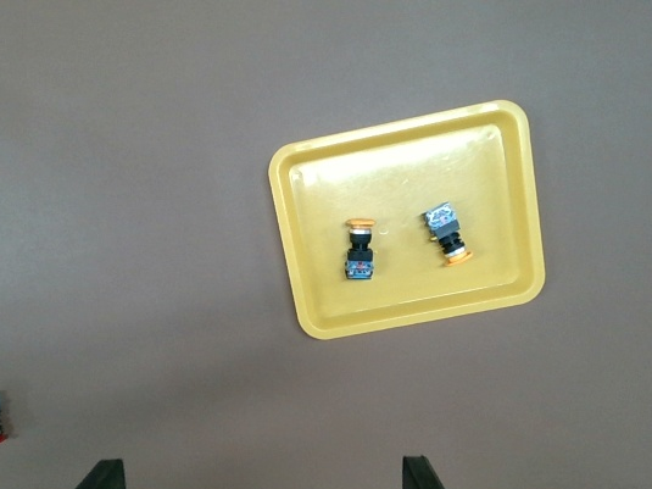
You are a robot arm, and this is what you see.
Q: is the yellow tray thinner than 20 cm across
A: no
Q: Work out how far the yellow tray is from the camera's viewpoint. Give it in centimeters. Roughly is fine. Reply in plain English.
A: The yellow tray sits about 63 cm away.
